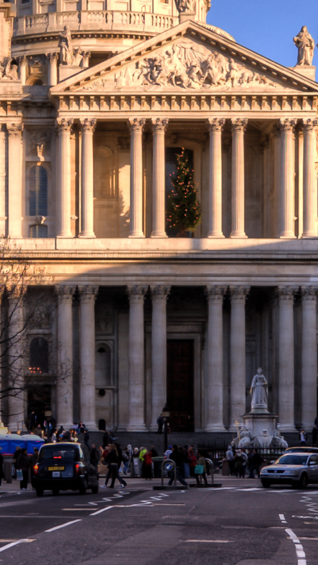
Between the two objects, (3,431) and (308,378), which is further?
(308,378)

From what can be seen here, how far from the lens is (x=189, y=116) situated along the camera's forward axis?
79.0 m

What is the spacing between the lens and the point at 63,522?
86.8ft

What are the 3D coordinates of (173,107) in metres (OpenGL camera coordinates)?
(0.80, 9.82, -78.95)

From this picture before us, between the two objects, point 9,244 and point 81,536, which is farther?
point 9,244

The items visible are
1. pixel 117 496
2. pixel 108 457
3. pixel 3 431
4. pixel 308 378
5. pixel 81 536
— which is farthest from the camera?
pixel 308 378

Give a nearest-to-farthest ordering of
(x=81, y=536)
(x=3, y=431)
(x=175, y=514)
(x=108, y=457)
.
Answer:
(x=81, y=536) → (x=175, y=514) → (x=108, y=457) → (x=3, y=431)

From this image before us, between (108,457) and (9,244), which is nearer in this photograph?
(108,457)

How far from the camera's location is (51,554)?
63.2ft

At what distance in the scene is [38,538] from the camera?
2194 centimetres

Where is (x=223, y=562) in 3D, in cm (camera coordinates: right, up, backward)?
(85, -369, -1878)

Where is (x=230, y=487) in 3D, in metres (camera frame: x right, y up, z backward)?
(2.55, -7.32, -50.75)

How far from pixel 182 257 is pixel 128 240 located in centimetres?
326

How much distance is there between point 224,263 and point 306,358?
6.89 meters

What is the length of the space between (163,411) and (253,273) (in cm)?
906

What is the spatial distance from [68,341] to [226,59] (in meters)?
18.1

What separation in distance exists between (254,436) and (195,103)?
69.2 feet

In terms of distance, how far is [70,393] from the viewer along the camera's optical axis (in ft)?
255

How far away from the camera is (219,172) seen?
3099 inches

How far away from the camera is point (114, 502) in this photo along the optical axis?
118ft

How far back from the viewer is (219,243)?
78.4m

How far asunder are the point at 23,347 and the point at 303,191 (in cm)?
1785

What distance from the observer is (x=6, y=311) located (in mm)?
76312
